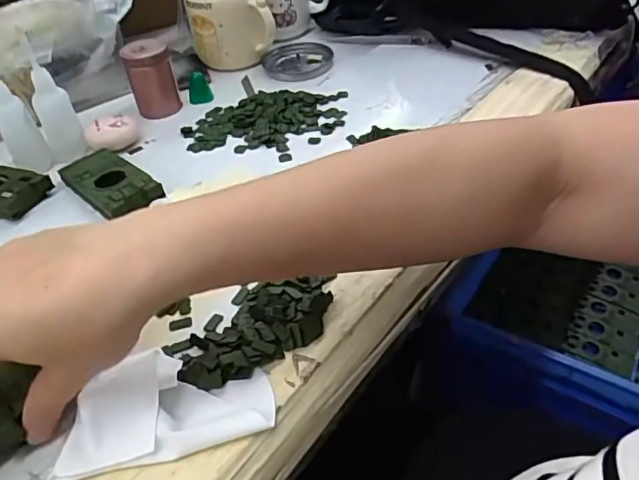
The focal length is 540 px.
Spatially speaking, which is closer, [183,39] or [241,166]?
[241,166]

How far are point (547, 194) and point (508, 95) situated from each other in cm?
24.9

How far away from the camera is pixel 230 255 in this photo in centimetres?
23.9

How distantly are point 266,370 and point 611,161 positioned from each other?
0.693ft

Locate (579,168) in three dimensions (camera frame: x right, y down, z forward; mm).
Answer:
(130, -36, 268)

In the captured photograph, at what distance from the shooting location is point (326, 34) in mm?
644

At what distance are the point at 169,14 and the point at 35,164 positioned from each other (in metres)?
0.30

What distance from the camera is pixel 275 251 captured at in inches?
9.80

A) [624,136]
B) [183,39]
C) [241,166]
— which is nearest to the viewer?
[624,136]

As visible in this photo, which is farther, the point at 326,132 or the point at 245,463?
the point at 326,132

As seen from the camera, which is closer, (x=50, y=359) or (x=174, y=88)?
(x=50, y=359)

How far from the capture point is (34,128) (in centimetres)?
47.5

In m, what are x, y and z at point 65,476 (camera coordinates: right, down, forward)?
(-0.126, 0.117, 0.266)

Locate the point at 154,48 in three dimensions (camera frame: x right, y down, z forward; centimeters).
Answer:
(-15.6, -18.1, 50.7)

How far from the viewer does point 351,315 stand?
330 millimetres

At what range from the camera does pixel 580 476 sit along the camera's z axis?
266mm

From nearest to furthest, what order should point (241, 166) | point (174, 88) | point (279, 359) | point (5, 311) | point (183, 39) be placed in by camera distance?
point (5, 311)
point (279, 359)
point (241, 166)
point (174, 88)
point (183, 39)

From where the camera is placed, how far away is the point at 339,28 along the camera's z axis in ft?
2.06

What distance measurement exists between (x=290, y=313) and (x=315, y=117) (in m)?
0.24

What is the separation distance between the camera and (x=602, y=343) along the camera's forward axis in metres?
0.87

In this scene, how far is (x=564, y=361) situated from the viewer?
0.80m

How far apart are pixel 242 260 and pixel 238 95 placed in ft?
1.15
